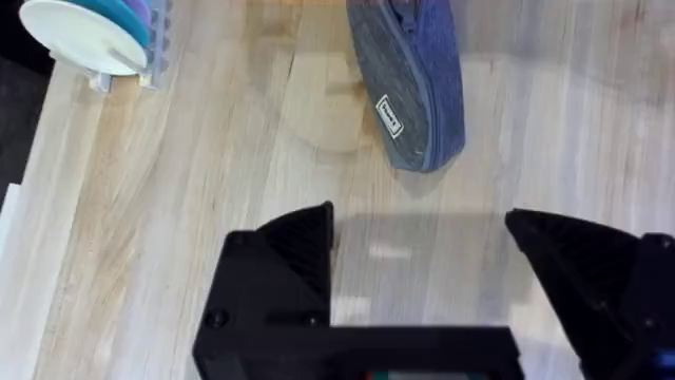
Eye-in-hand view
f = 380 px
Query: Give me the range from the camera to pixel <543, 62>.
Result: The depth is 14.9in.
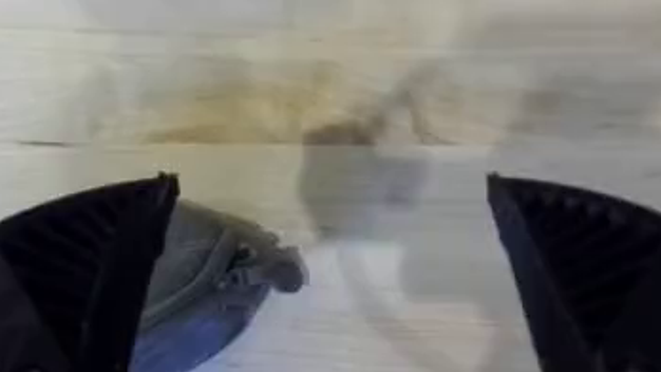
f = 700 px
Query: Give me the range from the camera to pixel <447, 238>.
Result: The depth is 14.6in.
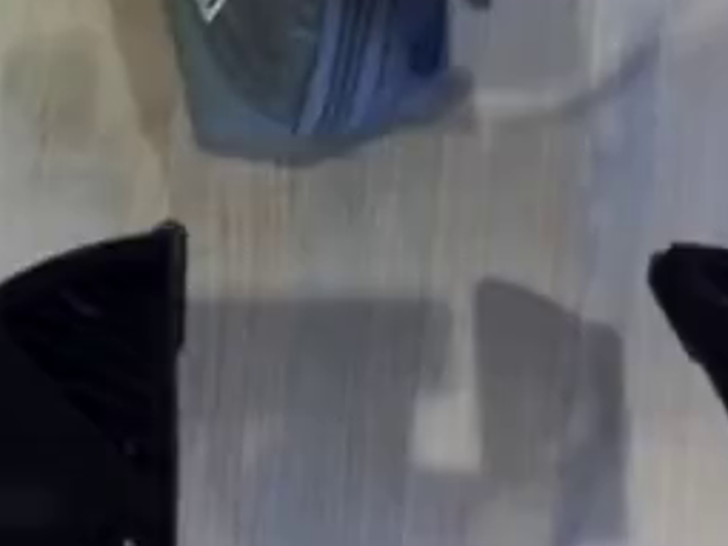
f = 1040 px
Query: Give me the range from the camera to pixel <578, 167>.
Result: The depth is 14.1in.
